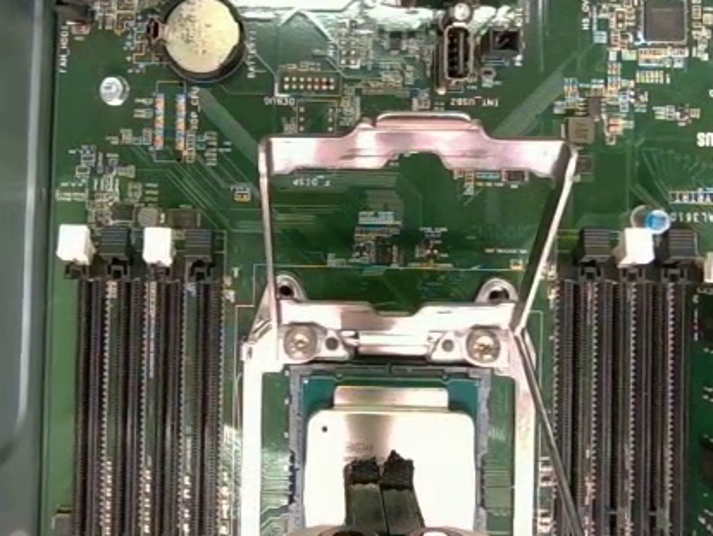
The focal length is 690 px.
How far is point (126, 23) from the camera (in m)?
0.18
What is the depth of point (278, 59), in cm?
18.1
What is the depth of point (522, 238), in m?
0.18
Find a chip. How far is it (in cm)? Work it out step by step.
Pixel: (662, 16)
Edge pixels: (643, 21), (686, 21)
Size in the image = 686 - 643 = 43 px
Physical size ≈ 1.2 cm
Distance from the camera = focal length * physical size / size in the image = 690 * 1.2 / 43 = 19.3 cm
